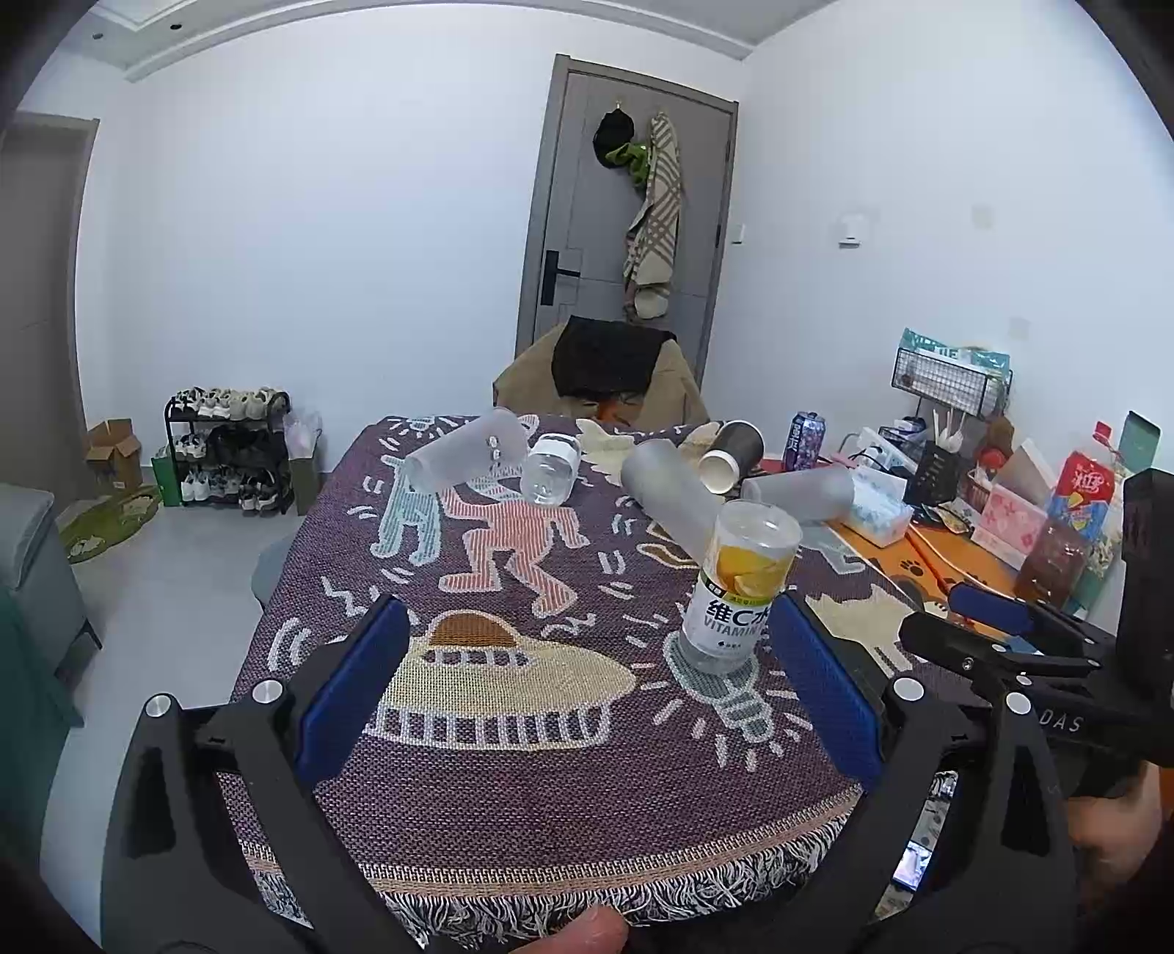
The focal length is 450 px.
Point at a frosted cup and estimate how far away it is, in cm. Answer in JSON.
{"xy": [491, 442], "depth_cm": 57.3}
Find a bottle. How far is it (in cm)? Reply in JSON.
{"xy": [752, 551], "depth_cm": 27.1}
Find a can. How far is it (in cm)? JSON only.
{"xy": [808, 428], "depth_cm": 72.4}
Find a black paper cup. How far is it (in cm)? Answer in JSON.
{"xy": [739, 448], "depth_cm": 66.0}
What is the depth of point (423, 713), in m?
0.26
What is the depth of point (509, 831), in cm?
19.0
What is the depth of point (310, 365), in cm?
166.8
